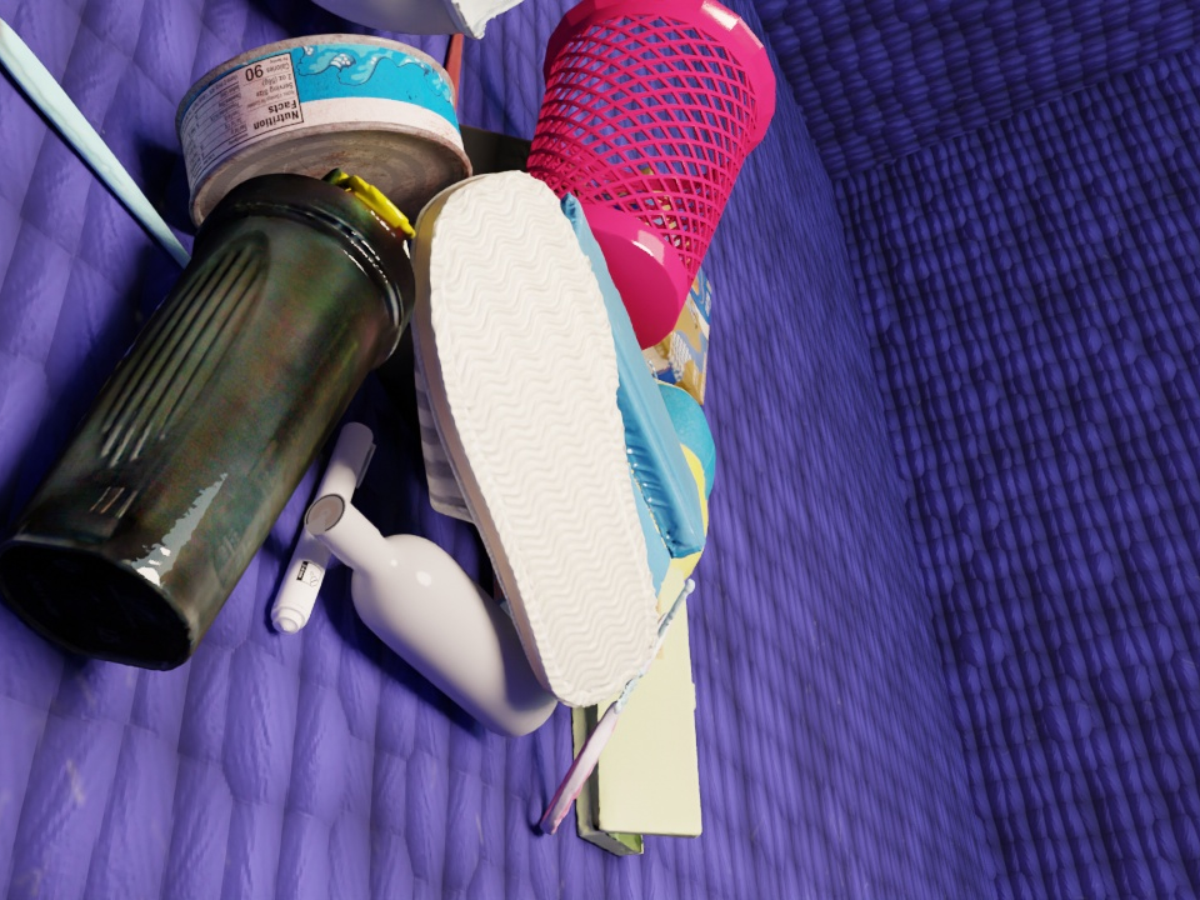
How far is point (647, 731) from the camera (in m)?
0.733
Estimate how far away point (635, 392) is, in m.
0.671
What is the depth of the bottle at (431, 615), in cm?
57.0
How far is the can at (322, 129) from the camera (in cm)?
53.4
